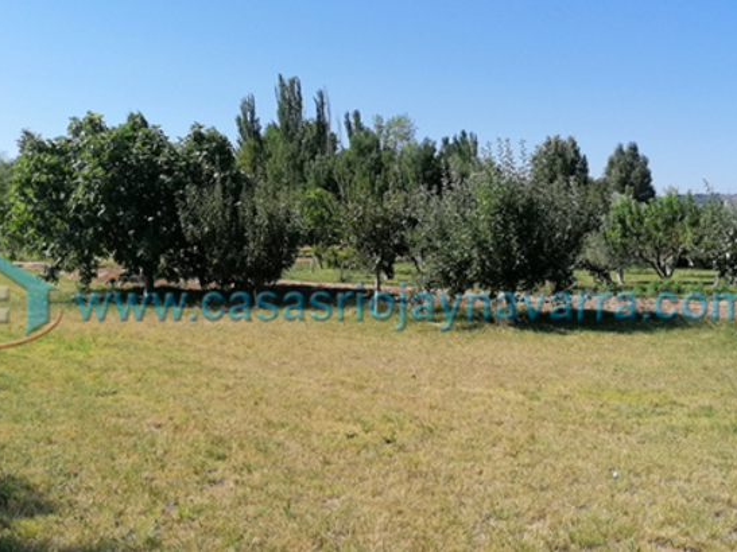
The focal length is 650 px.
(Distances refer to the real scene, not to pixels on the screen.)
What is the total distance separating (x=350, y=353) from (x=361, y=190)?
8.88m

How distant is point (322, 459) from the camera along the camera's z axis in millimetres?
4972

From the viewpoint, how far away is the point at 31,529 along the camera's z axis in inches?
145

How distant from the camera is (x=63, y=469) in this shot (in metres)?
4.70

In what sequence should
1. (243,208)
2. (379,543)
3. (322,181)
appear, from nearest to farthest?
(379,543) → (243,208) → (322,181)

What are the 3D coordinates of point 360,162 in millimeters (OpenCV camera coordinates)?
(-443, -6356, 36068)

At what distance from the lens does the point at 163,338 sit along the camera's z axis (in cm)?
1101

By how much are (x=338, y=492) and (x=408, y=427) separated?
1.56m

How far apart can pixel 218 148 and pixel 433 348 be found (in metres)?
9.88

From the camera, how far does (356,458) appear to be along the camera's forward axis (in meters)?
4.99

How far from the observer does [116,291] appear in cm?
1898

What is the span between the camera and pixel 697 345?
10260 millimetres

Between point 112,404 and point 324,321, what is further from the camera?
point 324,321

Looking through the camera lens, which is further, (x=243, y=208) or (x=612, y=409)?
(x=243, y=208)

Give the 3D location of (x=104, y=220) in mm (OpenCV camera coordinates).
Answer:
(-6454, -1369, 16030)

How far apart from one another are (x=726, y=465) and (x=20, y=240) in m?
18.7

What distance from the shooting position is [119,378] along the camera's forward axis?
7862 mm

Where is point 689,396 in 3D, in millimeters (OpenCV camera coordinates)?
(3525, 1325, 6980)

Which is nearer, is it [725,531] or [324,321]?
[725,531]

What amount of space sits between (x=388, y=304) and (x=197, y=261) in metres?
5.48

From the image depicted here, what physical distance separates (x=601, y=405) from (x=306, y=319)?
25.5ft

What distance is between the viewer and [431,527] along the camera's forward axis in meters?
3.77

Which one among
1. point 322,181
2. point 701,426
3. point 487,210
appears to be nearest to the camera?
point 701,426
